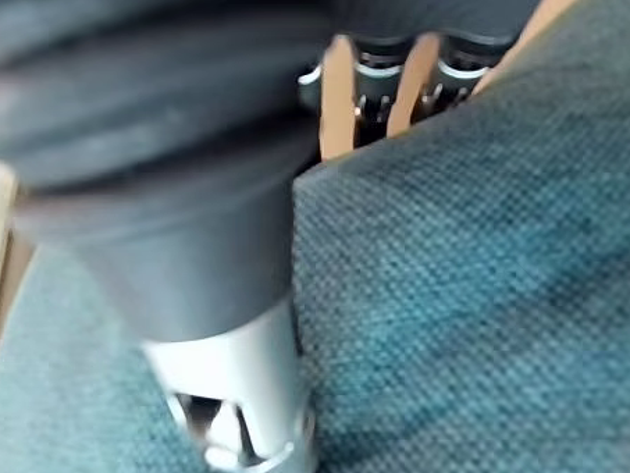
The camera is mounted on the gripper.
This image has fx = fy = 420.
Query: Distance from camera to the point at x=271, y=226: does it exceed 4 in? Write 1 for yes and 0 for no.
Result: 0
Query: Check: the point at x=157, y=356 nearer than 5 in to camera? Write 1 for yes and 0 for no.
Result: 1
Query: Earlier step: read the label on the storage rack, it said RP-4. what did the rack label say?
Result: RP-4
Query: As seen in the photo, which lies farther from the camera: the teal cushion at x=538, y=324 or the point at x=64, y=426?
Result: Comparing the point at x=64, y=426 and the teal cushion at x=538, y=324, the more distant object is the point at x=64, y=426.
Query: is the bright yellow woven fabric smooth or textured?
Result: Textured, but it's blue-teal, not yellow.
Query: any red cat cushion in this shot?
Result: No, there's no red cat cushion in view.
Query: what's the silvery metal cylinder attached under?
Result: It's under the dark ribbed, tapered part.
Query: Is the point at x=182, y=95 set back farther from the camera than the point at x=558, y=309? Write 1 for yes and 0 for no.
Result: 0
